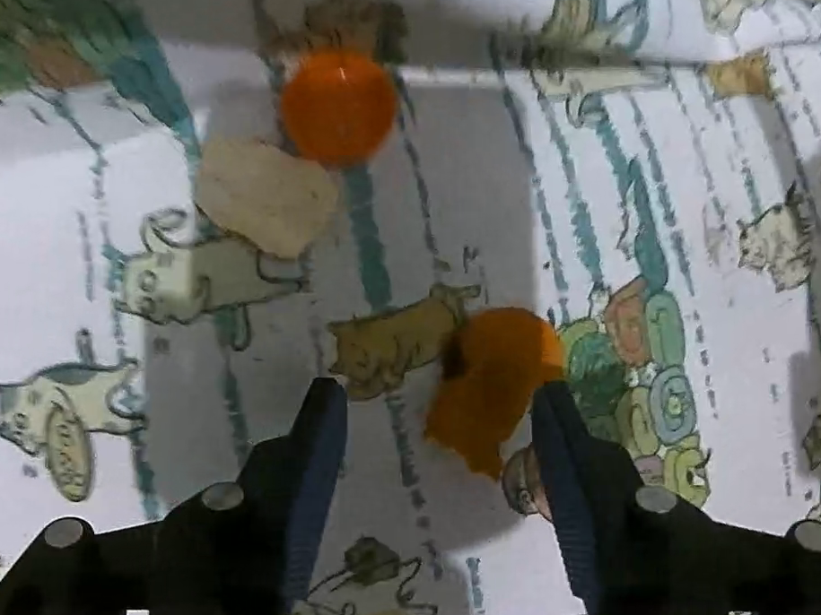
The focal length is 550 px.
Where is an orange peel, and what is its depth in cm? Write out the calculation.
Position in the image: (493, 380)
Endpoints: (448, 450), (535, 314)
Span in the image = sqrt((535 - 448)**2 + (450 - 314)**2) = 161 px
Physical span ~ 4.2 cm
Distance = focal length * physical span / span in the image = 550 * 4.2 / 161 = 14.3 cm
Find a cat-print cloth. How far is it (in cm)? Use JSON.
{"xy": [754, 192], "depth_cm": 16.8}
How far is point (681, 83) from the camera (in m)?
0.172
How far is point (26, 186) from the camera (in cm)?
13.2
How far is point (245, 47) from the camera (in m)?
0.126
